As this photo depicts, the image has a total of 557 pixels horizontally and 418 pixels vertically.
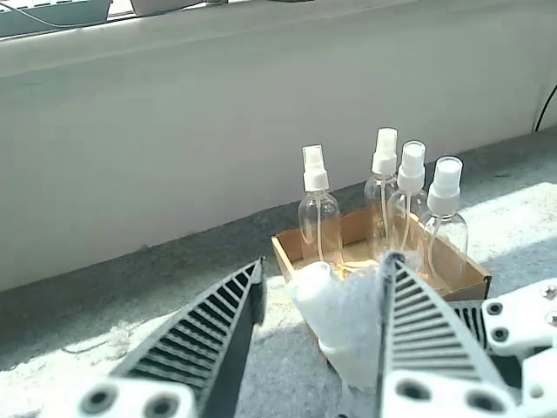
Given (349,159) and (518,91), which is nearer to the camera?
(349,159)

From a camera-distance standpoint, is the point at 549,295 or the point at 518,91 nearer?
the point at 549,295

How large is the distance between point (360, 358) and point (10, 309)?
1.553ft

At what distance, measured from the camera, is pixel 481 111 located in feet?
2.05

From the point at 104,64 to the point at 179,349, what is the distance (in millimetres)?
404

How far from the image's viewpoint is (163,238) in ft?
1.74

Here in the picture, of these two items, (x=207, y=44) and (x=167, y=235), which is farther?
(x=167, y=235)

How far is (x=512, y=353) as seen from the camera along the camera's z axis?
130 mm

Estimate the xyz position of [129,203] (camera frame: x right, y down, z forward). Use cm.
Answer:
(-18.8, -0.6, 49.5)

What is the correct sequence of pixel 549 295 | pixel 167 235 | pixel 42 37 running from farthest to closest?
pixel 167 235 > pixel 42 37 > pixel 549 295

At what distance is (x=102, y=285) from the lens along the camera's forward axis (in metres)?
0.47

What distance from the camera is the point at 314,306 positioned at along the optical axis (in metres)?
0.14

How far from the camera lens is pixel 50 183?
454mm

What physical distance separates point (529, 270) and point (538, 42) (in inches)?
16.04

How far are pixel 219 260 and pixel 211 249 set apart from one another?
0.095 feet

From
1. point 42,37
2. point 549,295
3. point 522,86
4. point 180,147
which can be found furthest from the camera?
point 522,86

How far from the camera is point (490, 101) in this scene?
0.62 m

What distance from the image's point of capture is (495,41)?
0.57 m

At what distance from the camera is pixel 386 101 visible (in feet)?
1.83

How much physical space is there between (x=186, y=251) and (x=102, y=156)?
6.01 inches

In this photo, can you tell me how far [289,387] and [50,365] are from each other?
0.766ft

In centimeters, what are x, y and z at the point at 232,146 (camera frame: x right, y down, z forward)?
(-5.9, -8.0, 50.9)

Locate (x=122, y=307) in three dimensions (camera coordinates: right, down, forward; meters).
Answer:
(-0.171, 0.109, 0.432)
